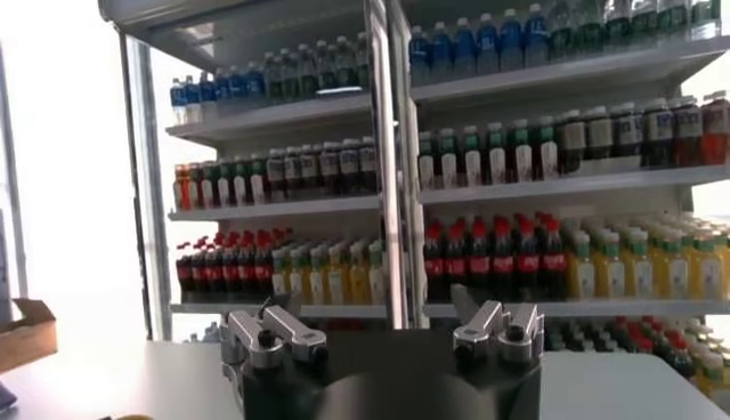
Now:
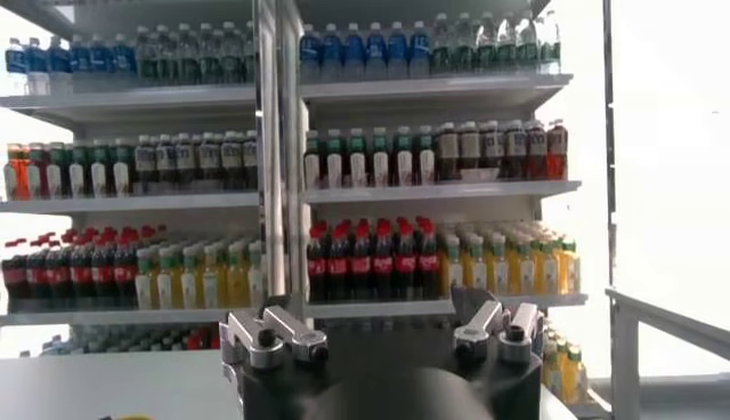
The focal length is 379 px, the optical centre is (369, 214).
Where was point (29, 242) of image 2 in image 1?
[192, 245]
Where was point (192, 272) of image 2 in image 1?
[318, 271]
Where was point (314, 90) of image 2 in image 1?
[424, 92]
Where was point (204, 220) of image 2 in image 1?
[325, 222]
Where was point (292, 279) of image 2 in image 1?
[411, 277]
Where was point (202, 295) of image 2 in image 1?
[328, 292]
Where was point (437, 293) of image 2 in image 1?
[564, 295]
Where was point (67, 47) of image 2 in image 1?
[212, 79]
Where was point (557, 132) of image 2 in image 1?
[716, 108]
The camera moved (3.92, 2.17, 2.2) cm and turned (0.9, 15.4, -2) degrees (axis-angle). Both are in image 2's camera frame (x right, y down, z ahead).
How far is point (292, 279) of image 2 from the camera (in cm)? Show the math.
In image 1: (411, 277)
Lens distortion: small
With the camera's turn undone = (411, 277) rotated by (-0.9, -15.4, 2) degrees = (306, 283)
Parallax in x = 306 − 292 = 14 px
Pixels from centre = 306 − 369 = -63 px
Depth = (focal length × move right − pixels from centre × move ahead) ÷ parallax = (379 × 3.92 − (-63) × 2.2) ÷ 14 = (1485.68 − (-138.6)) ÷ 14 = 1624.28 ÷ 14 = 116.0 cm
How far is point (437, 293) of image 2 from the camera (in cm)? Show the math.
In image 1: (564, 295)
Lens distortion: small
With the camera's turn undone = (564, 295) rotated by (-0.9, -15.4, 2) degrees = (446, 298)
Parallax in x = 446 − 437 = 9 px, too small to triangulate
Depth by eye ≈ 119.8 cm
